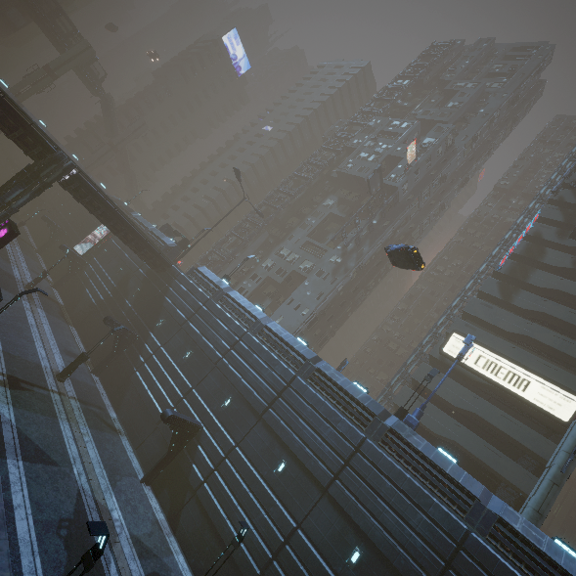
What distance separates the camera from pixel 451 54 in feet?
213

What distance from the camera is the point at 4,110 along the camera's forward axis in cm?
2121

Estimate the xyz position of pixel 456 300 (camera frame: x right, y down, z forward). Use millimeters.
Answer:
(20065, 1534, 37130)

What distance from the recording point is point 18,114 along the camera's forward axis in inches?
845

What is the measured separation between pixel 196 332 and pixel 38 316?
15.3 meters

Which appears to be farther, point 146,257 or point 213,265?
point 213,265

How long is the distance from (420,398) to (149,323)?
87.6 feet

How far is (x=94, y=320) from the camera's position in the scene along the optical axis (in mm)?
33644

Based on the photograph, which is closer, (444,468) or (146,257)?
(444,468)

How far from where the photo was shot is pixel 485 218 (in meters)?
70.2

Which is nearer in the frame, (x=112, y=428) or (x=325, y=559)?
(x=325, y=559)

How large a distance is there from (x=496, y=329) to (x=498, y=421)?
9.04 m

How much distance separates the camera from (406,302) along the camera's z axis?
65070 millimetres

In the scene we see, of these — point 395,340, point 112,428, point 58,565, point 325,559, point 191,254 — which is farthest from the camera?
point 191,254

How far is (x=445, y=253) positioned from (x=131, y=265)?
61.9 m

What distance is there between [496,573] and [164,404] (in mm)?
21715

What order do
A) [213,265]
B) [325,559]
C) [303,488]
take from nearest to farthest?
[325,559], [303,488], [213,265]

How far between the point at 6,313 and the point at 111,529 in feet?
64.0

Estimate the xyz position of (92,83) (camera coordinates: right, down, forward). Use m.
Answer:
(-36.99, -38.64, 60.21)

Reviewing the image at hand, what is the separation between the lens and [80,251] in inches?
1703

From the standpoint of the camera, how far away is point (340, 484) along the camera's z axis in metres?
17.1

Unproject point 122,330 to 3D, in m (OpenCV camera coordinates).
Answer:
(-14.73, 3.77, 27.96)

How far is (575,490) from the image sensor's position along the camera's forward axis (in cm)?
4851
